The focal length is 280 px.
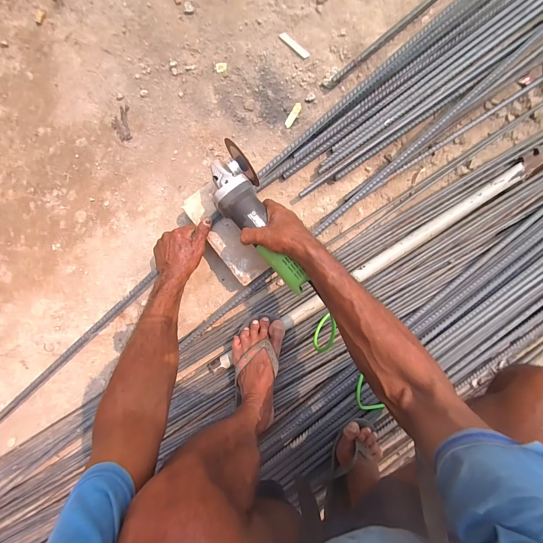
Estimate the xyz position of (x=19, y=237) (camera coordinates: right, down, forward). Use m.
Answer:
(-0.592, -0.079, 0.654)

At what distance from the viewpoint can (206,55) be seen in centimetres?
60.8

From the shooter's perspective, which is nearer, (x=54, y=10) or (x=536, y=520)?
(x=536, y=520)

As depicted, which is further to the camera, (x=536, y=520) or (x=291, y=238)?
(x=291, y=238)

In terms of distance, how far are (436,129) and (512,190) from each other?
229 millimetres

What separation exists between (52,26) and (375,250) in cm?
88.5

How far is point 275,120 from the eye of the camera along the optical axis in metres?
0.626

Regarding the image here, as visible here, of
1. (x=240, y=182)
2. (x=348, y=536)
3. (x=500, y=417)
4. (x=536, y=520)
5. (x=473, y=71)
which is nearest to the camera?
(x=536, y=520)

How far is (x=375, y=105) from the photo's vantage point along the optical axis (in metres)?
0.600

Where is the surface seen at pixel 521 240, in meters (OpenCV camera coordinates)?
(0.531, -0.067, 0.592)

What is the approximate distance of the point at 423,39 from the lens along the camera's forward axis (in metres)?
0.575

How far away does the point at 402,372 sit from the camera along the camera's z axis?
1.047ft

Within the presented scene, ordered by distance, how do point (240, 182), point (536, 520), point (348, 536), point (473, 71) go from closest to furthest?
point (536, 520)
point (348, 536)
point (240, 182)
point (473, 71)

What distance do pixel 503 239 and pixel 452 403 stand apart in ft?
1.640

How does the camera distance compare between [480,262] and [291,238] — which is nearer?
[291,238]

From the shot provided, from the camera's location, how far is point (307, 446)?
0.633 metres

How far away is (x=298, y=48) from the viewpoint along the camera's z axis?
597 mm

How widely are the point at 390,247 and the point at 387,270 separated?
0.051 meters

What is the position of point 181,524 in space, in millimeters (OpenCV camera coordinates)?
(-59, 167, 184)

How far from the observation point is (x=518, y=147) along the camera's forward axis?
2.032 ft

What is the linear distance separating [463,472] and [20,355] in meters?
0.852

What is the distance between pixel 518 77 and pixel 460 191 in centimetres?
25.5

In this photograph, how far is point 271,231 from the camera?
427mm
